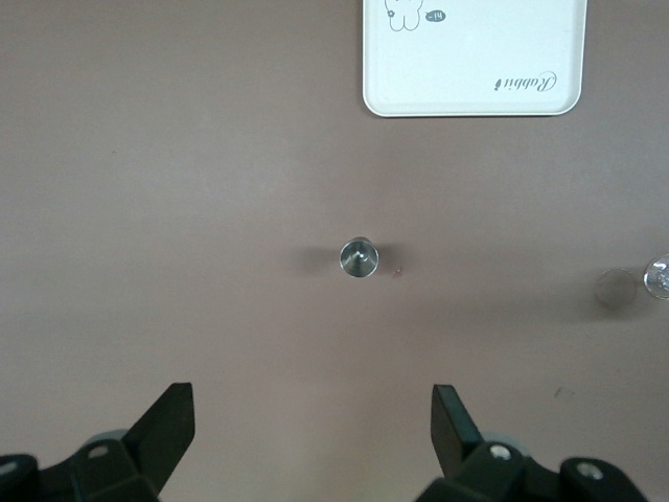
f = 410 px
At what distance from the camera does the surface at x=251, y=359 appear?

Approximately 0.646m

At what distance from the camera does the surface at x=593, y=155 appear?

Approximately 0.587m

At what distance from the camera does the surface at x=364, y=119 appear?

Approximately 0.595m

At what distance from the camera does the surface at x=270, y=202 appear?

Approximately 0.615m

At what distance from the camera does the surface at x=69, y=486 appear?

Approximately 0.100m

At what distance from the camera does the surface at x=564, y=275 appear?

Approximately 0.610m

